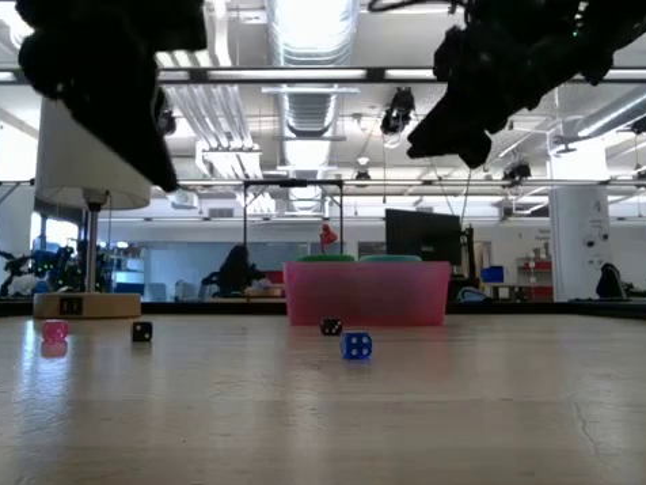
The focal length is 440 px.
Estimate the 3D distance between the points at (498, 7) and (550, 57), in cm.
8.4
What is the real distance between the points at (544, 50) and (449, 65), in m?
0.09
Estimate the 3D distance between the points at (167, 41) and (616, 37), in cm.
44.4
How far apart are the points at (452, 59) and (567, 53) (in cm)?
10.9
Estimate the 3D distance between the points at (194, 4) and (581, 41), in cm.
38.4
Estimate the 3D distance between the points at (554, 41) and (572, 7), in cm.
3.9
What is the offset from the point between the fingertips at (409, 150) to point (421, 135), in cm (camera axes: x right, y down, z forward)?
0.7, -1.1, -2.0
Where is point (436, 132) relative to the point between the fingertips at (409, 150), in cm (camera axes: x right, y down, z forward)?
2.1, -1.2, -2.7
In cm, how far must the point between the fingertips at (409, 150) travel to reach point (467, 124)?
6.3
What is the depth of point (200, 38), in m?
0.33
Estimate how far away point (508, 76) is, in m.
0.38
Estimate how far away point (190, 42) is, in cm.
33.6
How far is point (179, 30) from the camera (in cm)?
30.6
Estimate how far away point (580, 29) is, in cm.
44.5
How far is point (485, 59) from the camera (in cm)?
38.9
